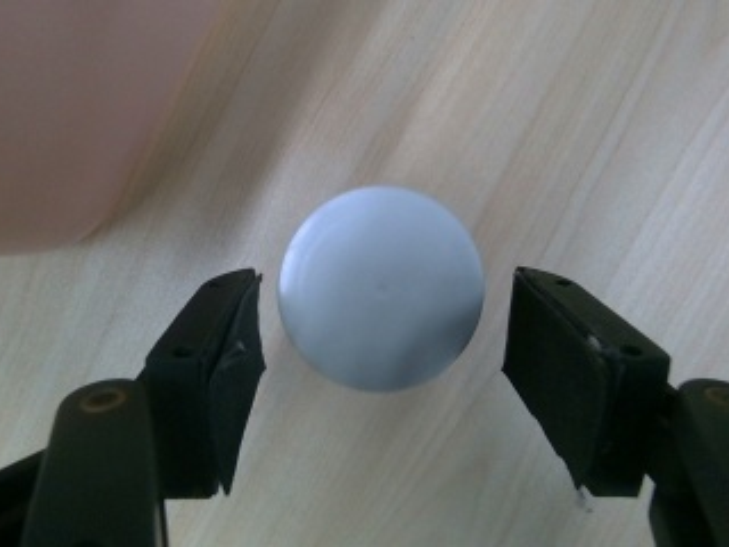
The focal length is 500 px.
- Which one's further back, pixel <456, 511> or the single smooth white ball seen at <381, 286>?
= pixel <456, 511>
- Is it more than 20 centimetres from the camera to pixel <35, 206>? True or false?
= False
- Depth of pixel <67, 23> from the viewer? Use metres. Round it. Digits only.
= 0.08
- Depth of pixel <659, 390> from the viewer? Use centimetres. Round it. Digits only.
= 7
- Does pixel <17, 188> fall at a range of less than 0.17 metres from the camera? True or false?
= True
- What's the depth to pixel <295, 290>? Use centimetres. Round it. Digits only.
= 9
